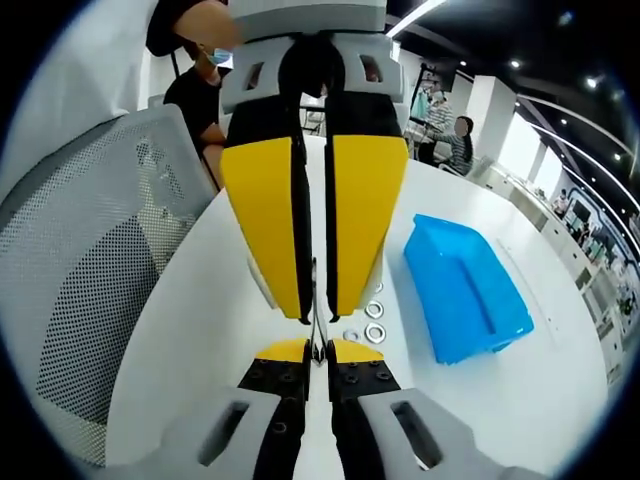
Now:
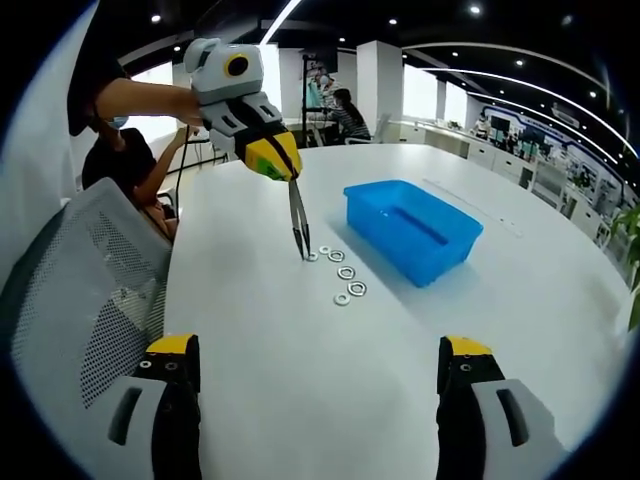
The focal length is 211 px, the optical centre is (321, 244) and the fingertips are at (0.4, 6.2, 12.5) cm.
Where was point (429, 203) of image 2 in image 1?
[494, 269]
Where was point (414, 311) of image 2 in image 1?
[419, 386]
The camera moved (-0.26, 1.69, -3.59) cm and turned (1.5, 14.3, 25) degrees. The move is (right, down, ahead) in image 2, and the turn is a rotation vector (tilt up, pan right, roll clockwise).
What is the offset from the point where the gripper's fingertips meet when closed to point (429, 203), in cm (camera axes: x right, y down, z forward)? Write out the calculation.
Match in image 1: (494, 269)
Lens distortion: too large to triangulate
Depth by eye ≈ 28.3 cm
Right of the camera ≈ 16.2 cm
Down from the camera ≈ -6.1 cm
From the fingertips = (right, down, depth) − fingertips = (16.2, -6.1, 28.3) − (0.4, 6.2, 12.5) = (15.8, -12.3, 15.8) cm
Between the fingers? no
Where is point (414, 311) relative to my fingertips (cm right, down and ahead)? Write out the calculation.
Match in image 1: (419, 386)
Lens distortion: too large to triangulate
Depth by eye ≈ 18.2 cm
Right of the camera ≈ 9.0 cm
Down from the camera ≈ 6.5 cm
From the fingertips = (right, down, depth) − fingertips = (9.0, 6.5, 18.2) − (0.4, 6.2, 12.5) = (8.6, 0.3, 5.7) cm
Between the fingers? no
